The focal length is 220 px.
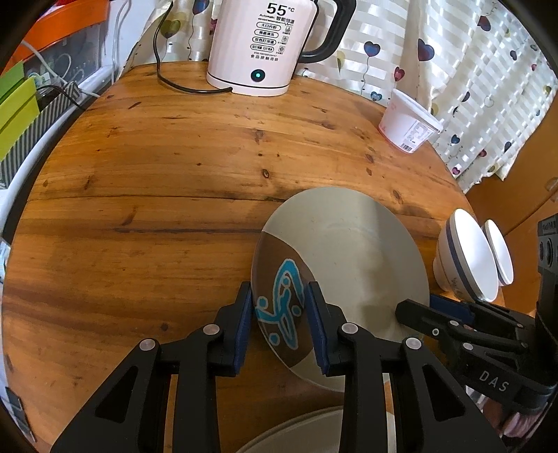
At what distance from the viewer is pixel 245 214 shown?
0.17 meters

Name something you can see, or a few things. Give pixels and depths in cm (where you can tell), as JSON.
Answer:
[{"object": "grey plate", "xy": [352, 254], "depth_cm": 15.4}, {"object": "round wooden table", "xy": [157, 195], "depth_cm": 15.4}, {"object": "dark band", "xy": [455, 258]}, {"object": "white kettle", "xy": [265, 45]}]

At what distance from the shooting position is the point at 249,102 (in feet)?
0.85

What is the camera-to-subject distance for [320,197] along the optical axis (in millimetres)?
159

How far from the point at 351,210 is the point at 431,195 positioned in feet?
0.79

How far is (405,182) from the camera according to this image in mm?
273

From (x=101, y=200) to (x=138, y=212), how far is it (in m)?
0.04

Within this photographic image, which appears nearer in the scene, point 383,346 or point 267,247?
point 383,346

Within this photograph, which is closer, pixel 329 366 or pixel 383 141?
pixel 329 366

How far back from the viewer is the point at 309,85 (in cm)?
36.6

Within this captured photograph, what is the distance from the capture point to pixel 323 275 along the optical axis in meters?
0.14

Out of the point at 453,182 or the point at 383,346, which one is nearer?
the point at 383,346

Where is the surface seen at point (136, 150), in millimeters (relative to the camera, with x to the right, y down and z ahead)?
(-141, -84, 170)

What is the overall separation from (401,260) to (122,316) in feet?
0.70

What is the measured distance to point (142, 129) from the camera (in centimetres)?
18.6

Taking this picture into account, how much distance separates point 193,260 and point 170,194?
6.1cm

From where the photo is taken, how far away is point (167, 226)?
0.475 ft

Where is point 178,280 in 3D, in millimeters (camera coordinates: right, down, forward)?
(-66, 31, 130)
